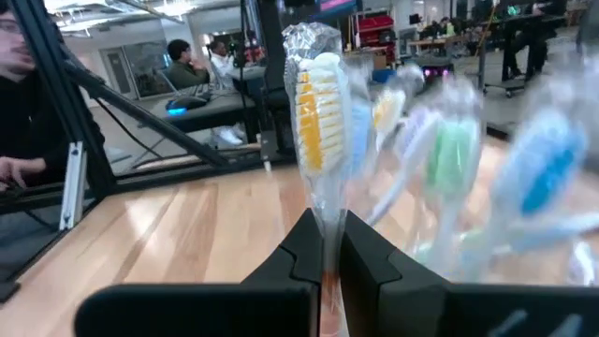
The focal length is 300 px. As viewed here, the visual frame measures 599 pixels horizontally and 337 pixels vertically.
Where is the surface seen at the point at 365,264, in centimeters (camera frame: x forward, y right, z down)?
(6.6, 1.4, 2.1)

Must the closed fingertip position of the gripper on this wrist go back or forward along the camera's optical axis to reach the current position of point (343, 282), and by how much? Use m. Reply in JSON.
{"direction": "back", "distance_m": 0.025}

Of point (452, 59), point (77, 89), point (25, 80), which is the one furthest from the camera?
point (452, 59)

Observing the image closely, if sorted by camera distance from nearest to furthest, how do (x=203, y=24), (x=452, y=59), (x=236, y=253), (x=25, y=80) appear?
(x=236, y=253) → (x=25, y=80) → (x=203, y=24) → (x=452, y=59)

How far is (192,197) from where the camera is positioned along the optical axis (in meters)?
0.494

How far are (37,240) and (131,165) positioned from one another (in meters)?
0.232

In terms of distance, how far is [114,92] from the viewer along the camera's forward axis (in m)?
0.499

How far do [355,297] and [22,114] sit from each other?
4.018 ft

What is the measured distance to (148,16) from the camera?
4125 mm

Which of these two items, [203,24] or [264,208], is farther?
[203,24]

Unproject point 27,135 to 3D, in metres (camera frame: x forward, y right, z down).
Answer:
(0.932, -0.843, -0.105)

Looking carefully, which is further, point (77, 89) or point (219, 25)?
point (219, 25)

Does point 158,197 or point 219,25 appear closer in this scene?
point 158,197

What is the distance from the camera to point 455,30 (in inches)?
189.22

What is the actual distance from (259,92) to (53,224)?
590 mm

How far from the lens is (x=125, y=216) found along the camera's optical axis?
45.9 centimetres

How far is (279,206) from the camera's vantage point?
0.422 m

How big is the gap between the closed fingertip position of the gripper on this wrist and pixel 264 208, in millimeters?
323

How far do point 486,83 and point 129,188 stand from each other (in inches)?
204.74

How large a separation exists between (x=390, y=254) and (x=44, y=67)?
603 mm

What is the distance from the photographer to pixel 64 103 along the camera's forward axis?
1.596 ft

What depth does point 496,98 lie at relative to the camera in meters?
3.955

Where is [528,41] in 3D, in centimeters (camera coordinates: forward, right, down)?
(397.9, 301.6, -168.6)

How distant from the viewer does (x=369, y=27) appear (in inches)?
208.99

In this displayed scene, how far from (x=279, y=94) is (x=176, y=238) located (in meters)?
0.288

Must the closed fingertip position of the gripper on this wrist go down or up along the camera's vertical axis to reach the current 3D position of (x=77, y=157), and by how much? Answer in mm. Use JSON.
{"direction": "up", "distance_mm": 38}

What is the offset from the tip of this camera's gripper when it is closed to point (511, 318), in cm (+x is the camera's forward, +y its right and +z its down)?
(-7.4, 1.4, -0.1)
